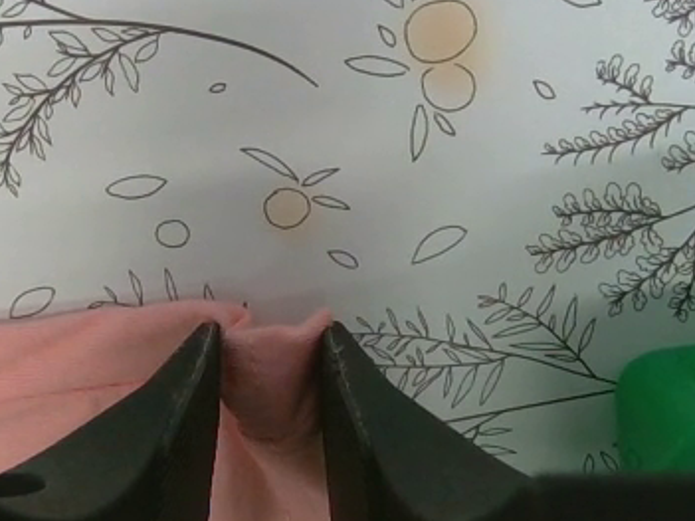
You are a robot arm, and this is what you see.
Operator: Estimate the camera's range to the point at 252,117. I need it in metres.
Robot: 0.142 metres
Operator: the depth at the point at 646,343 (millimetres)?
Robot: 156 millimetres
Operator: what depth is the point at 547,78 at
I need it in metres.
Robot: 0.143 metres
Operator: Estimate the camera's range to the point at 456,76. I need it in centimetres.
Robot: 14.2 centimetres
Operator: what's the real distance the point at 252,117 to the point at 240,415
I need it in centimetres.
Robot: 5.7 centimetres
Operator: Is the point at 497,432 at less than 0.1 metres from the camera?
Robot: Nope
